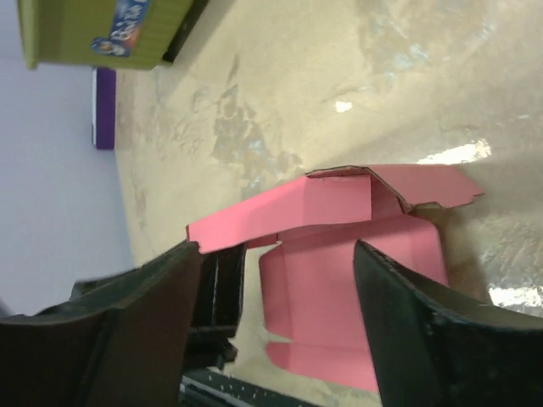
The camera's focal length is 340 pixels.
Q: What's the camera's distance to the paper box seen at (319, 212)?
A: 14.7 cm
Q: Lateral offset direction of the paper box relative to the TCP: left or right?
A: right
